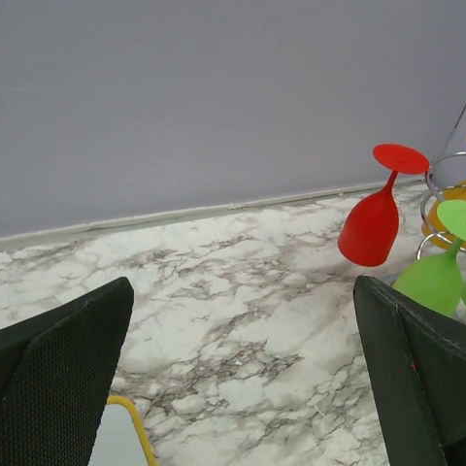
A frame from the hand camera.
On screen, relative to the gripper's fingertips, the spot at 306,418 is lower.
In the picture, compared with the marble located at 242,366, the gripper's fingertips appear higher.
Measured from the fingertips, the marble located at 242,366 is 15.3 in away.
